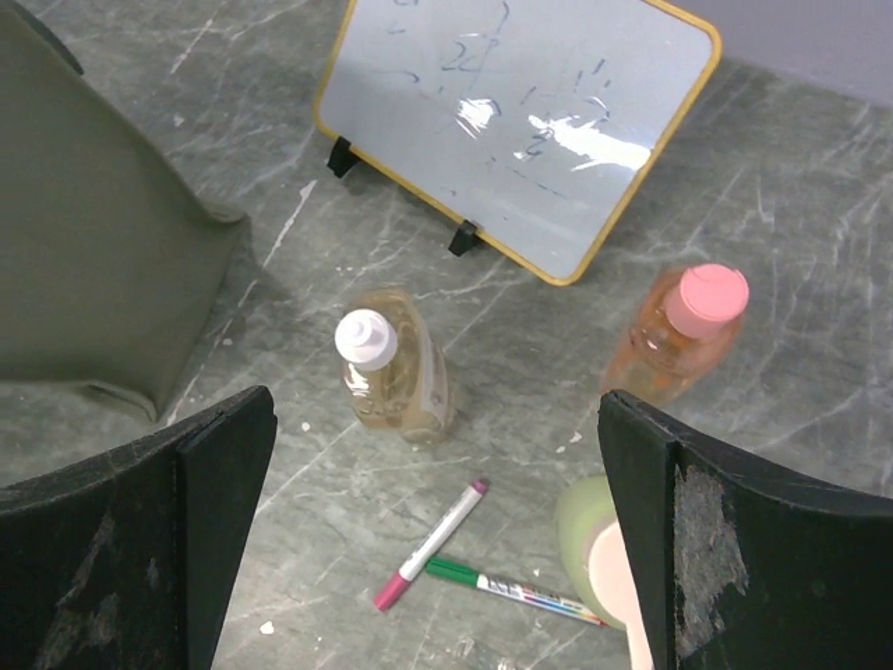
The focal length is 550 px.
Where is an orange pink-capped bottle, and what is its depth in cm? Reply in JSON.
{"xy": [689, 321], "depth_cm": 26.4}
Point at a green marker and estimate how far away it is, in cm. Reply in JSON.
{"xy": [438, 566], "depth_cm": 41.8}
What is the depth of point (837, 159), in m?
0.475
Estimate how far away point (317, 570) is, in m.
0.438
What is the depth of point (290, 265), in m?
0.515
